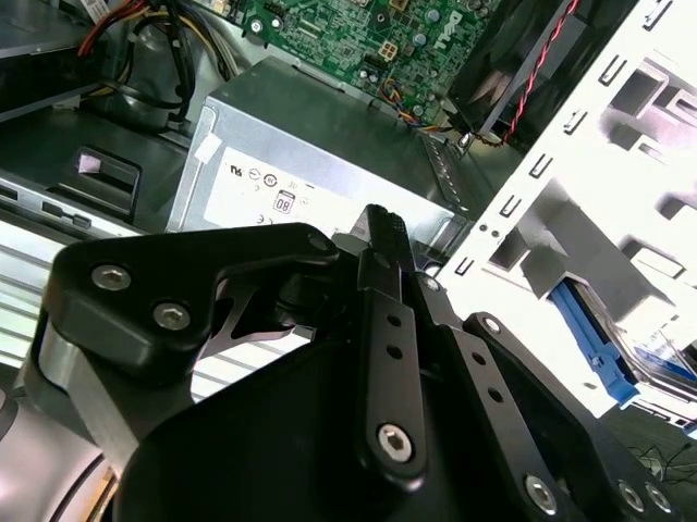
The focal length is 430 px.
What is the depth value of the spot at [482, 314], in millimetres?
119

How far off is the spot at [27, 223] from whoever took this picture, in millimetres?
218

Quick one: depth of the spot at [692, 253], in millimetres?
394

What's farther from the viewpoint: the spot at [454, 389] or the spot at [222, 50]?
spot at [222, 50]

